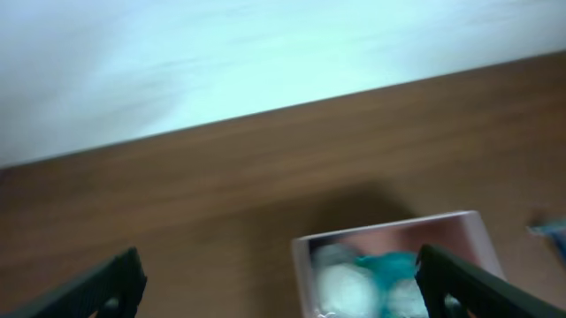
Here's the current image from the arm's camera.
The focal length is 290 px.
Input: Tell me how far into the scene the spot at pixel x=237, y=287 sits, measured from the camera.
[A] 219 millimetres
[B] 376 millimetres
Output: B
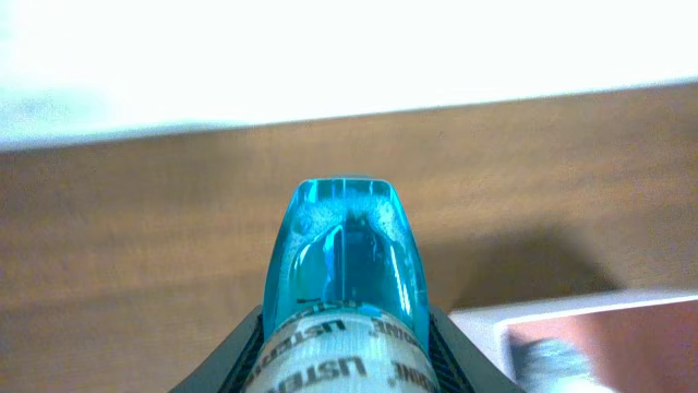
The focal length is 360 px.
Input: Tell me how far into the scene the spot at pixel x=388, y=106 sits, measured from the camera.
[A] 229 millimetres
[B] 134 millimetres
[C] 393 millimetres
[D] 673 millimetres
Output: C
